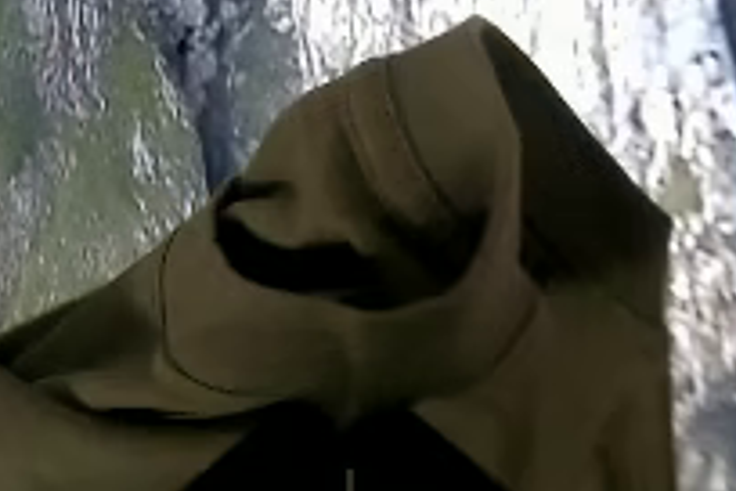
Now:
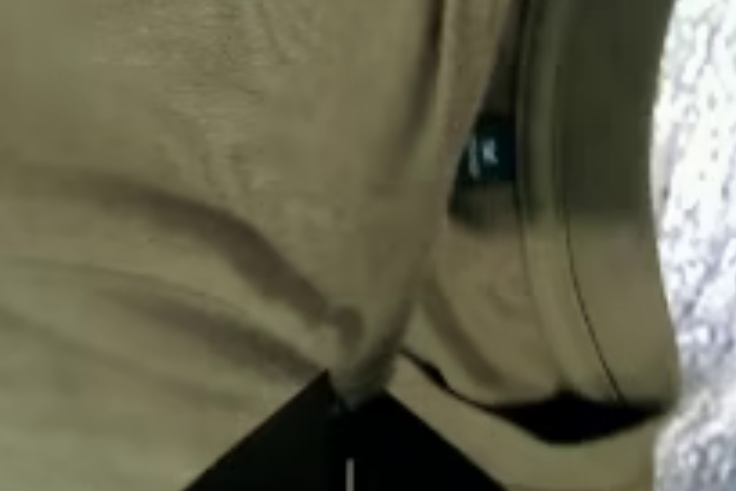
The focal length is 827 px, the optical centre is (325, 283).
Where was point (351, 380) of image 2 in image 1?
on the gripper
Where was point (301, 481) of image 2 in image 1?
on the gripper
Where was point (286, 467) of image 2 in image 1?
on the gripper
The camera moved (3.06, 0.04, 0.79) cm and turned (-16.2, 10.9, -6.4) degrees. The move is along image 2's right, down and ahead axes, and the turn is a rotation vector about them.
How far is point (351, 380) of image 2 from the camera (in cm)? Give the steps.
Match in image 1: it moves with the camera, so can't triangulate
Depth ≈ 16.1 cm
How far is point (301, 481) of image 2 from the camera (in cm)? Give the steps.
Match in image 1: it moves with the camera, so can't triangulate
Depth ≈ 11.4 cm
